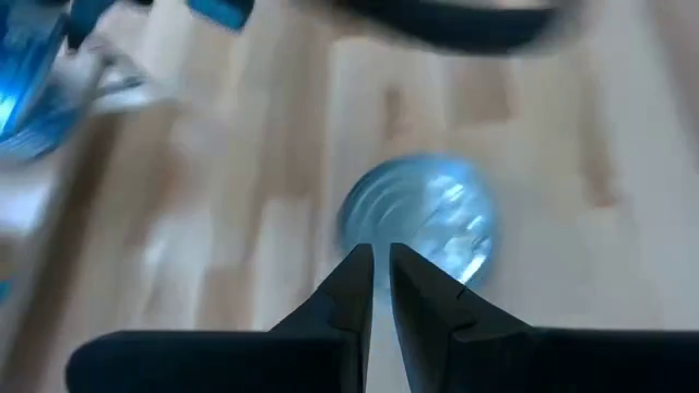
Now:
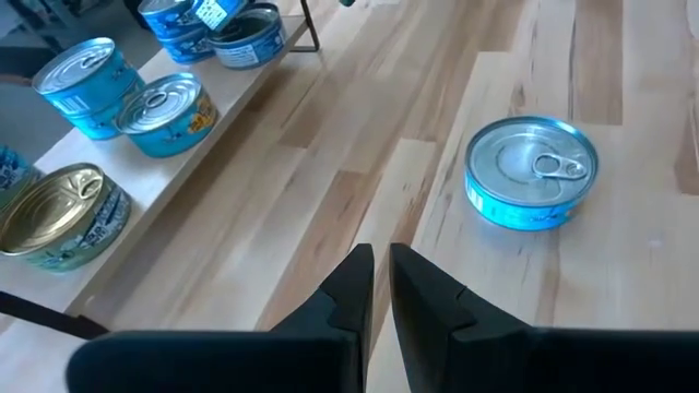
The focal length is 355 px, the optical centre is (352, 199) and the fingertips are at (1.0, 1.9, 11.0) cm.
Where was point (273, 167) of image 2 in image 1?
[127, 285]
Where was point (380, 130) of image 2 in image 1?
[239, 196]
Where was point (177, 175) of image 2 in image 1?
out of view
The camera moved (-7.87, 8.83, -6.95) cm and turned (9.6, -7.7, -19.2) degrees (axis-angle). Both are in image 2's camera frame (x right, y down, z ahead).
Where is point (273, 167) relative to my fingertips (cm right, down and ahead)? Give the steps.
Same point in image 1: (127, 285)
Lens distortion: small
Corrected for the turn = (127, 285) rotated by (-9.6, 7.7, 19.2) degrees = (158, 271)
Shift in x = 158 - 273 = -115 px
Pixels from centre = 158 - 352 = -194 px
Depth = (focal length * move right - pixels from centre * move ahead) / shift = (355 * (-7.87) - (-194) * (-6.95)) / (-115) = (-2793.85 - 1348.3) / (-115) = -4142.15 / (-115) = 36.0 cm
Right of the camera = (x - centre x) * depth / focal length = (273 - 352) * 36.0 / 355 = -8.0 cm
Down from the camera = (y - centre y) * depth / focal length = (167 - 199) * 36.0 / 355 = -3.2 cm
Offset = (right, down, depth) - fingertips = (-8.0, -3.2, 36.0) - (1.0, 1.9, 11.0) = (-9.0, -5.1, 25.0) cm
Between the fingers? no
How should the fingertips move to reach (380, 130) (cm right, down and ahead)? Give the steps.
Same point in image 1: (239, 196)
Lens distortion: small
Corrected for the turn = (239, 196) rotated by (-9.6, 7.7, 19.2) degrees = (286, 226)
Shift in y = 226 - 130 = 96 px
Pixels from centre = 226 - 199 = 27 px
Depth = (focal length * move down - pixels from centre * move ahead) / shift = (355 * 8.83 - 27 * (-6.95)) / 96 = (3134.65 - (-187.65)) / 96 = 3322.3 / 96 = 34.6 cm
Right of the camera = (x - centre x) * depth / focal length = (380 - 352) * 34.6 / 355 = 2.7 cm
Down from the camera = (y - centre y) * depth / focal length = (130 - 199) * 34.6 / 355 = -6.7 cm
Offset = (right, down, depth) - fingertips = (2.7, -6.7, 34.6) - (1.0, 1.9, 11.0) = (1.7, -8.6, 23.6) cm
Between the fingers? no
